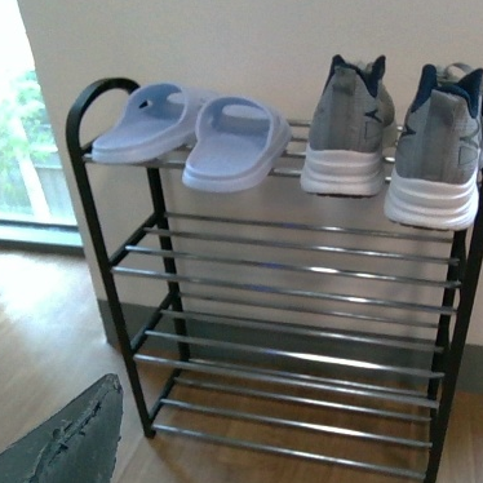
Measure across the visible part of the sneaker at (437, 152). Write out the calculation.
Actual size ≈ 12.5 cm
Edges: (428, 228), (447, 83)
Size in the image = √((447 - 428)² + (228 - 83)²) = 146 px
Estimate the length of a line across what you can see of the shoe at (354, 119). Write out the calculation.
Actual size ≈ 12.3 cm
Edges: (340, 194), (364, 67)
Size in the image = √((364 - 340)² + (194 - 67)²) = 129 px
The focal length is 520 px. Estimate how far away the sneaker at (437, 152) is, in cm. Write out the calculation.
Distance = focal length · actual size / size in the image = 520 · 12.5 / 146 = 44.5 cm
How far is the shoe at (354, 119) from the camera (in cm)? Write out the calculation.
Distance = focal length · actual size / size in the image = 520 · 12.3 / 129 = 49.6 cm
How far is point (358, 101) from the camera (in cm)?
48.9
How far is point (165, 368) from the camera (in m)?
1.02
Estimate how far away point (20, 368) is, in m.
1.06
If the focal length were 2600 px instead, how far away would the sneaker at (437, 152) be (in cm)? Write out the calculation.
Distance = focal length · actual size / size in the image = 2600 · 12.5 / 146 = 222.6 cm
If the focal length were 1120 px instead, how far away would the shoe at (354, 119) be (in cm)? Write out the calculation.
Distance = focal length · actual size / size in the image = 1120 · 12.3 / 129 = 106.8 cm
